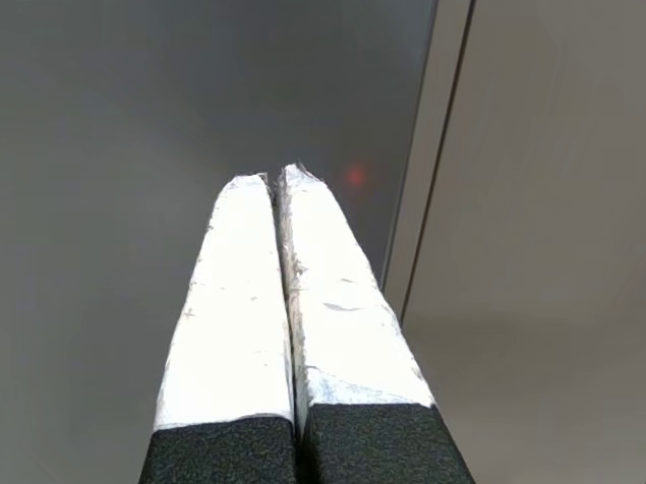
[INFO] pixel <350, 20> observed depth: 283mm.
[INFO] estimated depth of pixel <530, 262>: 518mm.
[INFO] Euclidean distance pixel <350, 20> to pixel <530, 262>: 293mm.
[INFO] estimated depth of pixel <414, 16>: 289mm.
